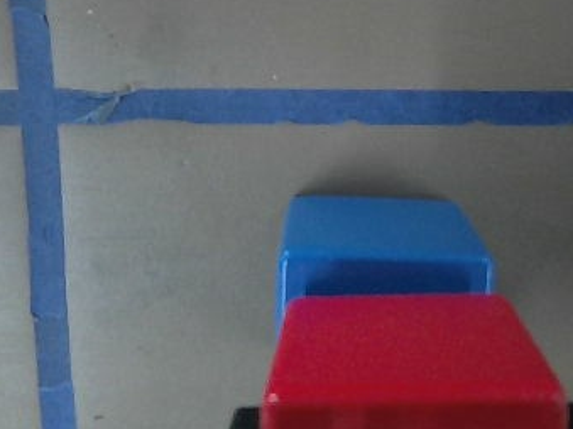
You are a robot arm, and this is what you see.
<question>What depth would a depth sensor at the camera report for the blue block near (x=377, y=245) (centimetres)?</question>
<answer>18.2 cm</answer>
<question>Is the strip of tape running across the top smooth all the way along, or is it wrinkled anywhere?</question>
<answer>wrinkled near the left end</answer>
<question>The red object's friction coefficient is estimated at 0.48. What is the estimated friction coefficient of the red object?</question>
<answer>0.48</answer>
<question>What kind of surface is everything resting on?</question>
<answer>a plain grey-brown flat surface</answer>
<question>need distance the blue block near (x=377, y=245) to the point at (x=169, y=161)
I need it in centimetres.</question>
<answer>7.1 cm</answer>
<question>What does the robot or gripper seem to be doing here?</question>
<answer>stacking one block on another</answer>
